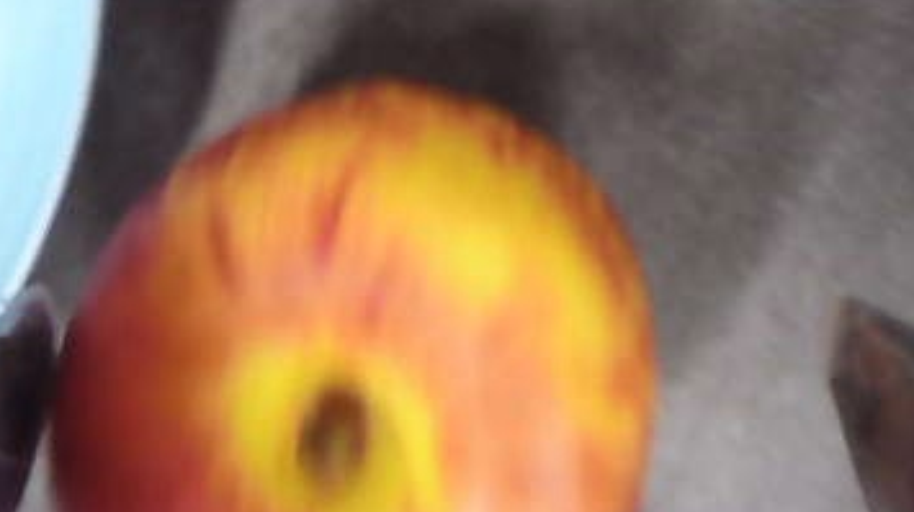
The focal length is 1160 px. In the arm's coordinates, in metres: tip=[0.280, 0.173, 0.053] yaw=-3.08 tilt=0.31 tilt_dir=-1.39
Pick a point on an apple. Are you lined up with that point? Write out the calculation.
Apple: at (351, 394)
Spot straight below the gripper: (447, 331)
Gap right in the picture ≈ -0.009 m
Gap up in the picture ≈ -0.001 m
Picture right, in the arm's axes = (cos(yaw), sin(yaw)) = (cos(-3.08), sin(-3.08)) = (-0.998, -0.062)
Picture up, in the arm's axes = (-sin(yaw), cos(yaw)) = (0.062, -0.998)
Move = gap right · picture right + gap up · picture up = -0.009 · (-0.998, -0.062) + (-0.001) · (0.062, -0.998) = (0.009, 0.002) m
Goal = tip + move = (0.280, 0.173) + (0.009, 0.002) = (0.289, 0.175) m
Distance to move = √(0.009² + 0.002²) = 0.009 m
Lined up (within 0.02 m)? 0.009 < 0.02, so yes
